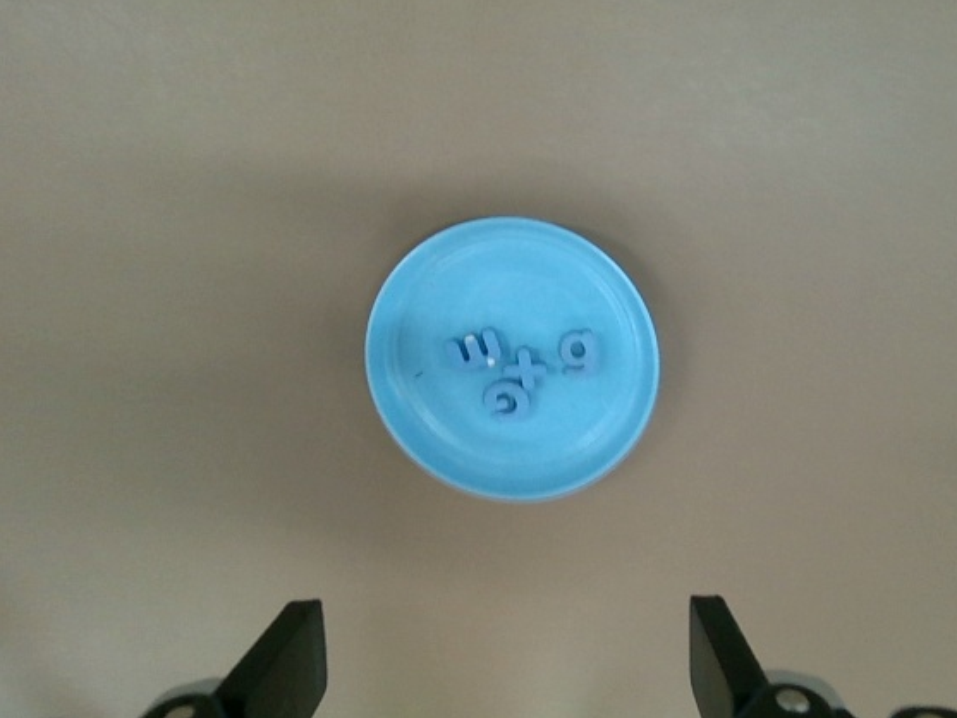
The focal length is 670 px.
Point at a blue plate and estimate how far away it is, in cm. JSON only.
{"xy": [514, 363], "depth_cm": 46.5}
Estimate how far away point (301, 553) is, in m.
0.54
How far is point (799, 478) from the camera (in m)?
0.48
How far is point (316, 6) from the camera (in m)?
0.41
